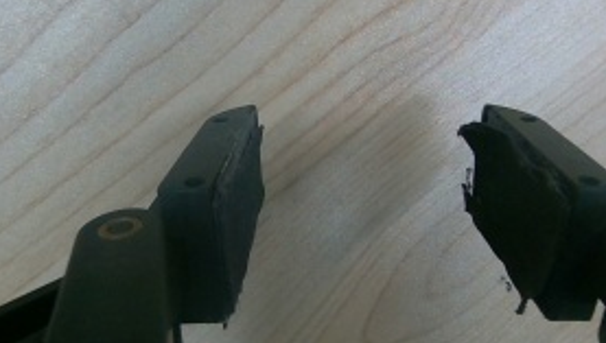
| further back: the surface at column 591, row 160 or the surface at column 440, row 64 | The surface at column 440, row 64 |
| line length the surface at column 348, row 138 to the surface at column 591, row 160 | 0.06 m |
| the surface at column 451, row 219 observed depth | 0.12 m |
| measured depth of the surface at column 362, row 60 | 0.12 m |
